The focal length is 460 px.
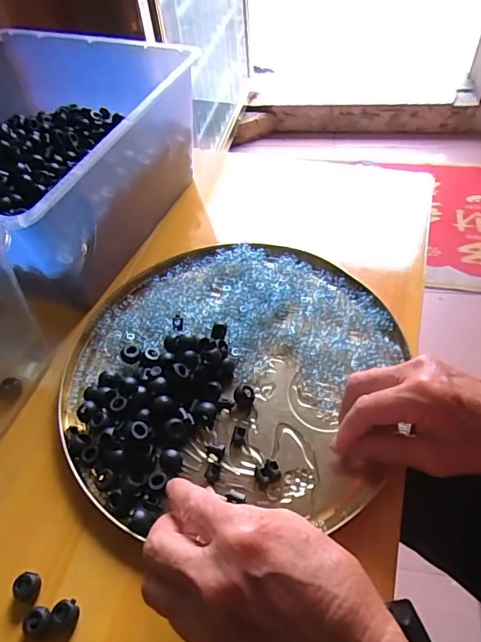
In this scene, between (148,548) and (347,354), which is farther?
(347,354)

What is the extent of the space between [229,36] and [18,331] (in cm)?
126.5

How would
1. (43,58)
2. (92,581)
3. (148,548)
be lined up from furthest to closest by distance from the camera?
(43,58), (92,581), (148,548)

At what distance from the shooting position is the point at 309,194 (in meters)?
1.607

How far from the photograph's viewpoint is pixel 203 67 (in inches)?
45.71

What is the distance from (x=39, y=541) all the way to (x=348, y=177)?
141.5 cm

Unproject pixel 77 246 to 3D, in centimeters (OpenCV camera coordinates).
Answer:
(-15.2, -7.0, 42.8)

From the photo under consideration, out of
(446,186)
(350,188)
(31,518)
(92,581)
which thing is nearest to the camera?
(92,581)

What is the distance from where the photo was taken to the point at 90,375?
0.411m

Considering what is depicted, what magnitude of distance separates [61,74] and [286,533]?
0.637 meters

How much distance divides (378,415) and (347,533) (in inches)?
3.34

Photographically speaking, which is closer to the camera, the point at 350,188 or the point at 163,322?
the point at 163,322

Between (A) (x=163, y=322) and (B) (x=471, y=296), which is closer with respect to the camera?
(A) (x=163, y=322)

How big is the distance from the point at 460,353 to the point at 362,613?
904 millimetres

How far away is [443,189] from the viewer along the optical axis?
129.2cm

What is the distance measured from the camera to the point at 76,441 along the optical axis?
14.31 inches

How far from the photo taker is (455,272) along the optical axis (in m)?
1.113

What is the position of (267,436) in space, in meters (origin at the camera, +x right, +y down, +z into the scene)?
(0.022, 0.093, 0.369)

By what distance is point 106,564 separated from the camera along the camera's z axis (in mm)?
322

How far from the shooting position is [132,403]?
0.374 meters

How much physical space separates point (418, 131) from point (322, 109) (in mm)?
314

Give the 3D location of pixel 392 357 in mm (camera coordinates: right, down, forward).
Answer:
(133, 31, 400)

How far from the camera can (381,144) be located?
144.8 cm
